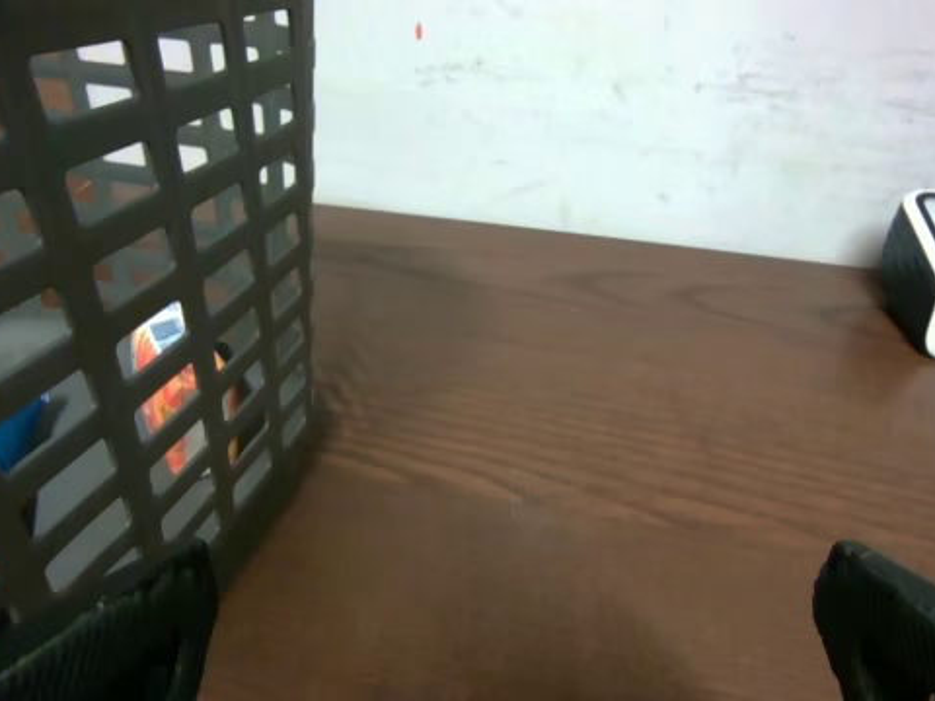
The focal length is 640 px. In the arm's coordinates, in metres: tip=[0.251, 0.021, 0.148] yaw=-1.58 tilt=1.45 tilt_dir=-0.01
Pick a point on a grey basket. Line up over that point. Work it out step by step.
Grey basket: pixel (100, 119)
Spot straight below the gripper: below the image
Gap right in the image ≈ -0.096 m
Gap up in the image ≈ 0.084 m
Image right, in the arm's axes = (cos(yaw), sin(yaw)) = (cos(-1.58), sin(-1.58)) = (-0.009, -1.000)
Image up, in the arm's axes = (-sin(yaw), cos(yaw)) = (1.000, -0.009)
Move = gap right × image right + gap up × image up = -0.096 × (-0.009, -1.000) + 0.084 × (1.000, -0.009) = (0.085, 0.095) m
New position = tip + move = (0.251, 0.021) + (0.085, 0.095) = (0.336, 0.116) m
Length of the move = √(0.085² + 0.095²) = 0.127 m
Already lined up (within 0.02 m)? 0.127 ≥ 0.02, so no
